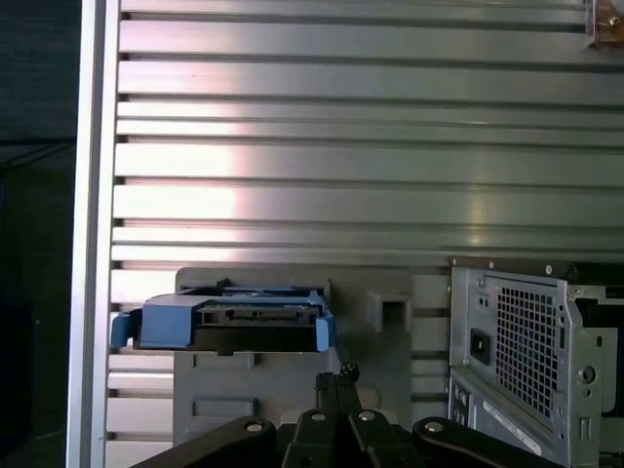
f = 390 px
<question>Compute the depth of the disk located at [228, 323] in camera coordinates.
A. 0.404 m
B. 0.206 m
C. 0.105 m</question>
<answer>B. 0.206 m</answer>
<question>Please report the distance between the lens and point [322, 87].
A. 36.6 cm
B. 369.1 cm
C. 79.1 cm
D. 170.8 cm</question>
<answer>A. 36.6 cm</answer>
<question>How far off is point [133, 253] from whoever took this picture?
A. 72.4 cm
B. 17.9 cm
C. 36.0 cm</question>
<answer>C. 36.0 cm</answer>
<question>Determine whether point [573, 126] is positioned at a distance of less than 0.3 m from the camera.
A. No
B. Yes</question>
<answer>A. No</answer>
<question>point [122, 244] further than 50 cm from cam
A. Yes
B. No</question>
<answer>B. No</answer>
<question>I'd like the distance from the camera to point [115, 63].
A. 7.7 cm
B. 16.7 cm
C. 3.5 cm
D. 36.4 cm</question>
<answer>D. 36.4 cm</answer>
